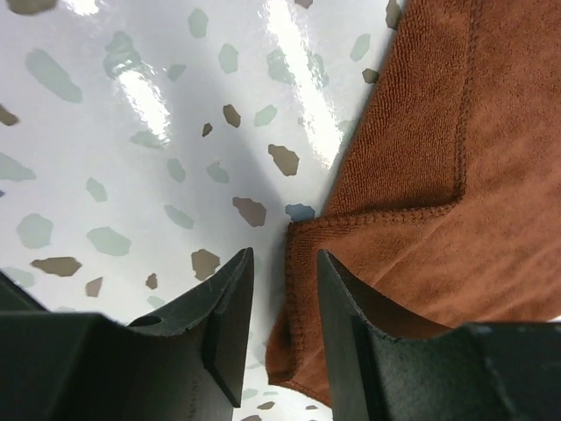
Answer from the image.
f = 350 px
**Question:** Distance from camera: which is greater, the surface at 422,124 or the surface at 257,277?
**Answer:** The surface at 257,277

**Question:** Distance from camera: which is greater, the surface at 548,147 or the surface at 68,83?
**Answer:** The surface at 548,147

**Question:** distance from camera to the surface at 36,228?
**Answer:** 15.4 centimeters

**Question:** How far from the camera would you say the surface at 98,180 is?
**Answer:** 15.0 centimeters

